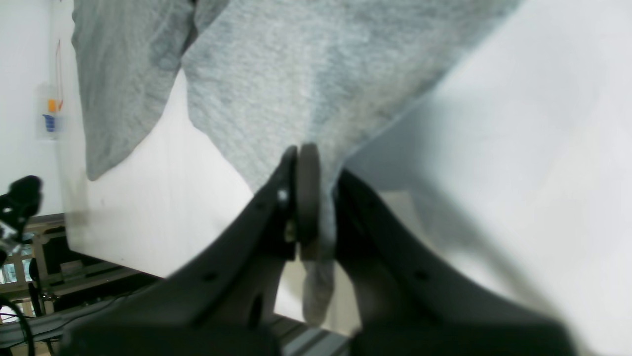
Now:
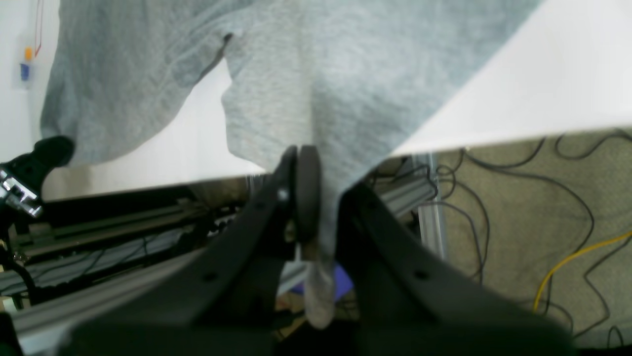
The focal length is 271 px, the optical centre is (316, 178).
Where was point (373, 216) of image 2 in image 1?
on the gripper
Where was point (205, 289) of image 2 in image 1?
on the gripper
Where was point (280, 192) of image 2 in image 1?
on the gripper
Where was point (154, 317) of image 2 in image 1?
on the gripper
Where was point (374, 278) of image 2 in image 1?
on the gripper
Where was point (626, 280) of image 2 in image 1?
out of view
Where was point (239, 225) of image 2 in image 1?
on the gripper
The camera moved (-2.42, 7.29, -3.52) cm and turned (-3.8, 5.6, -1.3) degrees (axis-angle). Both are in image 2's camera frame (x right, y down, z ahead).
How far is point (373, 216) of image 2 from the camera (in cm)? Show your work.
Match in image 1: it moves with the camera, so can't triangulate
Estimated depth ≈ 7.9 cm
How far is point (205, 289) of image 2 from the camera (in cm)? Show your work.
Match in image 1: it moves with the camera, so can't triangulate
Estimated depth ≈ 5.5 cm
